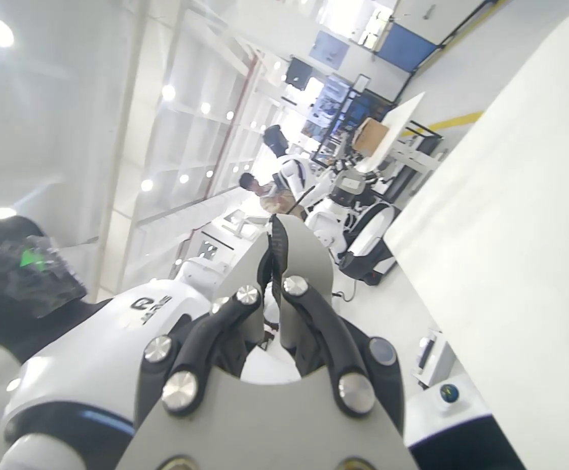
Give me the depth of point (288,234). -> 0.11m.
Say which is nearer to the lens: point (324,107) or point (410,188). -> Point (410,188).
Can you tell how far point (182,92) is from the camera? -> 4.09m.
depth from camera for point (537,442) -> 0.20m.
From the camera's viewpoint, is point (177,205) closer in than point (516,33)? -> Nope.
